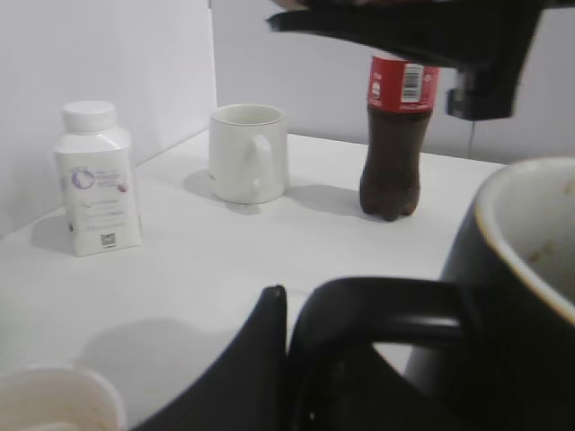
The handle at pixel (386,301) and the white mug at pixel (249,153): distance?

Straight line: 38.2 centimetres.

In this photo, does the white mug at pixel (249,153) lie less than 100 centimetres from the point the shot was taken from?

Yes

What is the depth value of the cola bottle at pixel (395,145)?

42.6 centimetres.

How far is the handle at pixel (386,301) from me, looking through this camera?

The camera is 7.6 centimetres from the handle at pixel (386,301).

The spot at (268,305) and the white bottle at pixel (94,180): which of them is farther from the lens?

My answer is the white bottle at pixel (94,180).

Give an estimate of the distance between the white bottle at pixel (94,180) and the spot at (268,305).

Estimated: 30.1 centimetres.

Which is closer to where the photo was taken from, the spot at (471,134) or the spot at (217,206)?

That's the spot at (217,206).

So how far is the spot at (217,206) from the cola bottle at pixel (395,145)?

My estimate is 19.5 centimetres.

